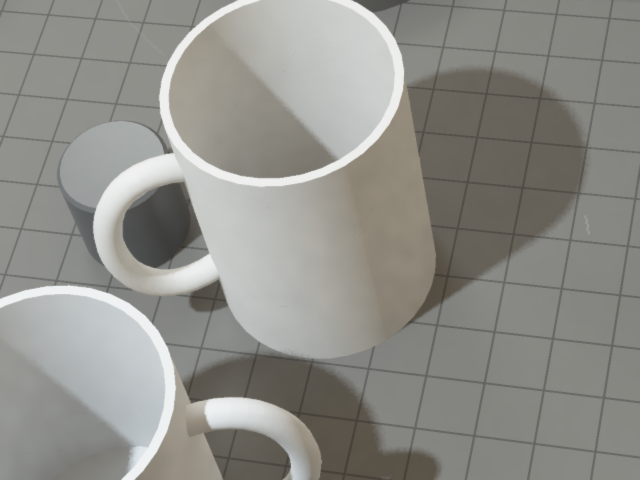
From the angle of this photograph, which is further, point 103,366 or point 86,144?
point 86,144

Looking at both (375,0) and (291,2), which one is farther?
(375,0)

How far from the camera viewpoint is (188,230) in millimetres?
741

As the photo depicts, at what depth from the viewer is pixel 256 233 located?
2.088 feet

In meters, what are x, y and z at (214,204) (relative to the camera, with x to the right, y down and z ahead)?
(-0.035, -0.012, 0.634)

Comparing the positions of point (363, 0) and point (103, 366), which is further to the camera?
point (363, 0)

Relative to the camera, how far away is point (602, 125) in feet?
2.43

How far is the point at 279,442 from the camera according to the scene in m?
0.60

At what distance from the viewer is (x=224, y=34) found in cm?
65.9

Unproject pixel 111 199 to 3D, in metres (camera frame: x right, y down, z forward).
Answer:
(-0.070, -0.014, 0.643)

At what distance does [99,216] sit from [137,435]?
8.5 centimetres

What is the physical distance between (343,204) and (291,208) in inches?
0.71

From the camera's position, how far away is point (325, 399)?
69.4 centimetres

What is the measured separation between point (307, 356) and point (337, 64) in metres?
0.11

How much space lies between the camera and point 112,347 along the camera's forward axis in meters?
0.63

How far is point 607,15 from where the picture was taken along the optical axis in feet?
2.53

